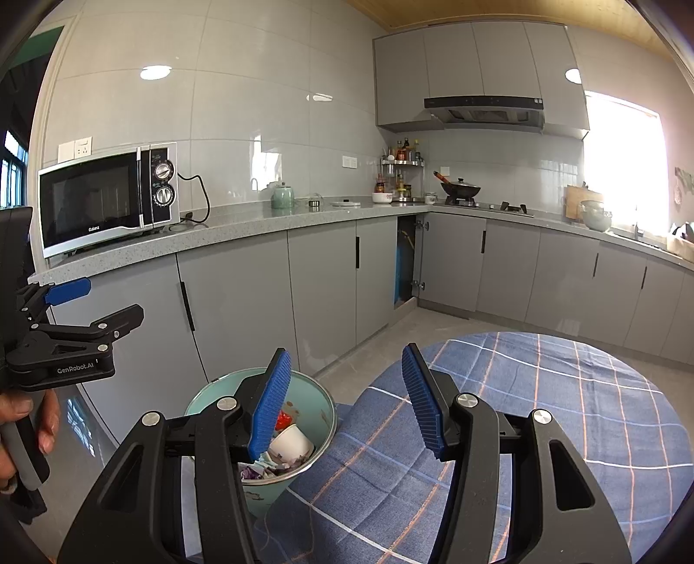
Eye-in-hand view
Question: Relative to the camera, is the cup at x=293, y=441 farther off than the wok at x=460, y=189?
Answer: no

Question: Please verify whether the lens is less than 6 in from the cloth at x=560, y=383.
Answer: no

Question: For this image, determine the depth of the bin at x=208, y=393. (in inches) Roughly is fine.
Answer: 14

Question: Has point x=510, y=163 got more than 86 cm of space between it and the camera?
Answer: yes

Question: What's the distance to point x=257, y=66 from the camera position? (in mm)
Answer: 1123

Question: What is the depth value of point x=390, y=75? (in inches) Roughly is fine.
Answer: 72

